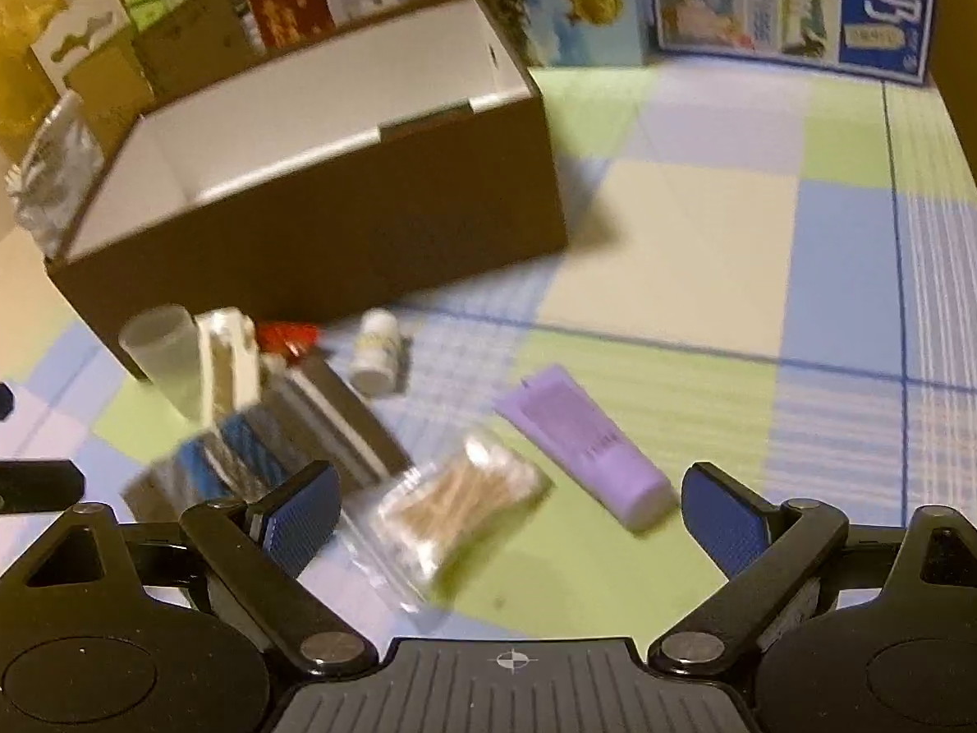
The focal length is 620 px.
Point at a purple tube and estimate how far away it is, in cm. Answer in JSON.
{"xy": [552, 408], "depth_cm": 31.2}
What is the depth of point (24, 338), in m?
0.970
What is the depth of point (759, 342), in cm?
32.8
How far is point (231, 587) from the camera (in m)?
0.067
